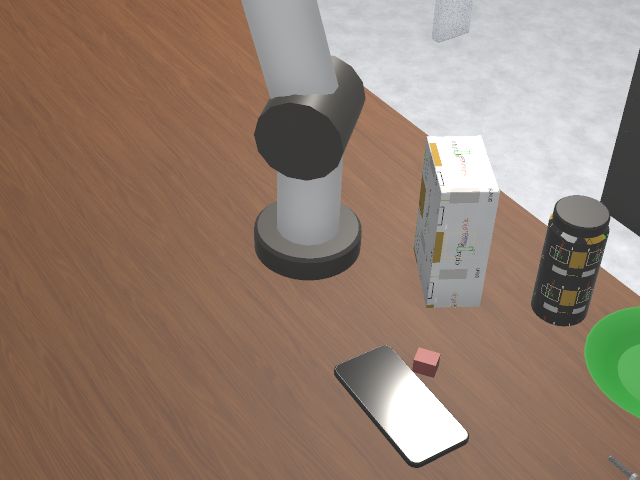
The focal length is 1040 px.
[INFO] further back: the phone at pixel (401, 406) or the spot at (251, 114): the spot at (251, 114)
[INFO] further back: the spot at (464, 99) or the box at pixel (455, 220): the spot at (464, 99)
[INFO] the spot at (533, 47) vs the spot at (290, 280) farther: the spot at (533, 47)
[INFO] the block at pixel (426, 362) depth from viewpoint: 111.4 cm
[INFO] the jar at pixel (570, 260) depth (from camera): 112.0 cm
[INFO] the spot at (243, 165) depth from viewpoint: 141.0 cm
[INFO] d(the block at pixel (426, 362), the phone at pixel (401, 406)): 6.2 cm
